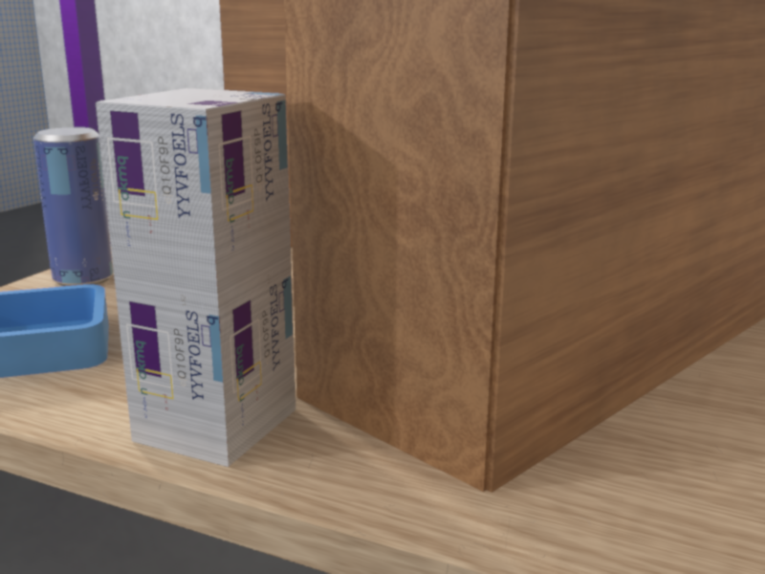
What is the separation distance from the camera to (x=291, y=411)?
20.29 inches

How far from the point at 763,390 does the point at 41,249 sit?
11.980 ft

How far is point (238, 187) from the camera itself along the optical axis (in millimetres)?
428

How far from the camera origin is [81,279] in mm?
733

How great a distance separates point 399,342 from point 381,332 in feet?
0.047

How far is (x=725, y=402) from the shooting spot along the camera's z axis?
1.756ft

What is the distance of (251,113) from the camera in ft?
1.408

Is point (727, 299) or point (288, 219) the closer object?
point (288, 219)

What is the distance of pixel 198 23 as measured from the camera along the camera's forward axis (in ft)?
12.571

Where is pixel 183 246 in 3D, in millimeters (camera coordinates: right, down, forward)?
(-101, -21, 424)

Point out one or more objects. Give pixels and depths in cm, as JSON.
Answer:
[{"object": "can", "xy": [74, 206], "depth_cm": 71.2}]

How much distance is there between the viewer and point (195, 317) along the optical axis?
17.11 inches

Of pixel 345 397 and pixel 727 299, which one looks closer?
pixel 345 397

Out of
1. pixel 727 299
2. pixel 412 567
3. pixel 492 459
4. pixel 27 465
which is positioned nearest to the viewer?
pixel 412 567

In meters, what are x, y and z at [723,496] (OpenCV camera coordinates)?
(0.177, 0.109, 0.433)

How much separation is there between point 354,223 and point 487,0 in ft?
0.475

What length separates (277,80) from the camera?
799 millimetres

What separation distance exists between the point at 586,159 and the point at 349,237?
134mm
